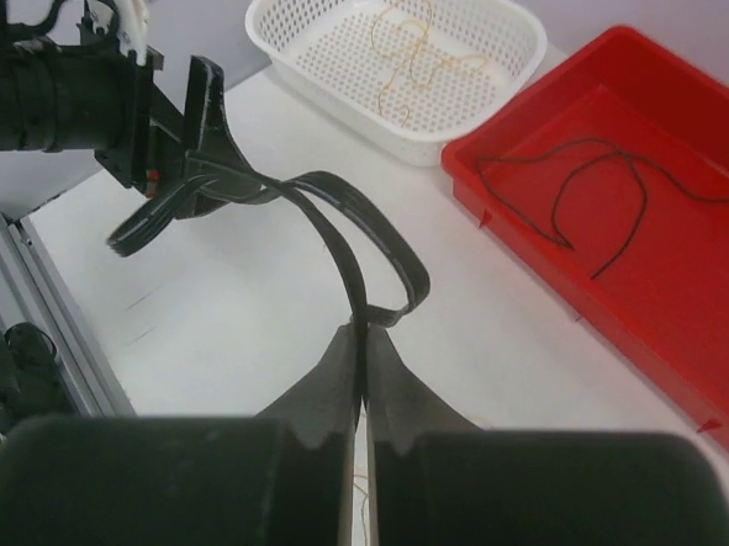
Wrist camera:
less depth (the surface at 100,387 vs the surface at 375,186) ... The surface at 100,387
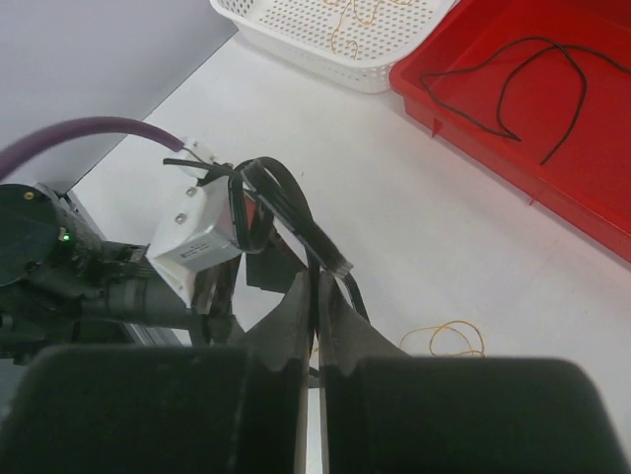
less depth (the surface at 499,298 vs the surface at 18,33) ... The surface at 499,298
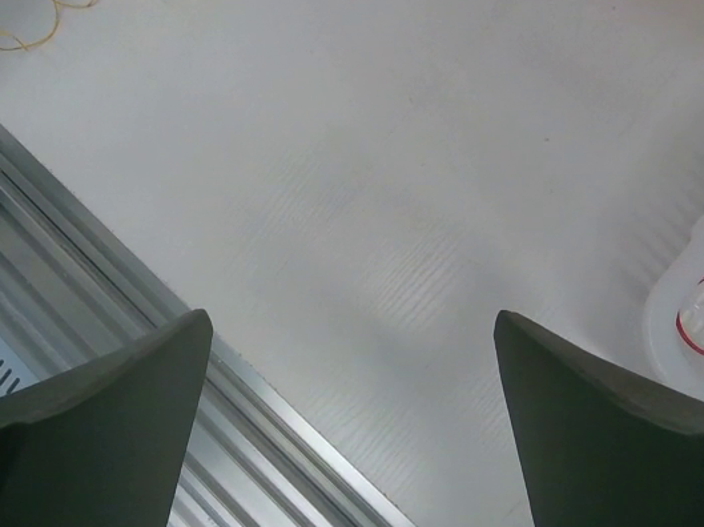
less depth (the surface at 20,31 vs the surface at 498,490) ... The surface at 498,490
